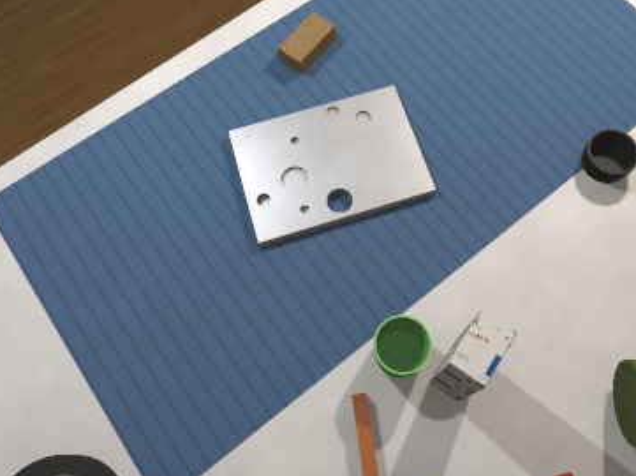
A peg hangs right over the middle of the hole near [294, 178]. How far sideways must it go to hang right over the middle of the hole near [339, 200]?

5 cm

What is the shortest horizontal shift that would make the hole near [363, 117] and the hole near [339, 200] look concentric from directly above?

9 cm

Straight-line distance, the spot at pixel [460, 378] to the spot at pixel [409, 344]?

12 cm

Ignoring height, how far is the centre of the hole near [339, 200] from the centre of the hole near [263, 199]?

7 cm

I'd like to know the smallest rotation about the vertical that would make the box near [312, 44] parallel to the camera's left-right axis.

51 degrees

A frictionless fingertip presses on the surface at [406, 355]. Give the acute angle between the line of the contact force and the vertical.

0 degrees

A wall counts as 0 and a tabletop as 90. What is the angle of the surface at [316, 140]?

90 degrees

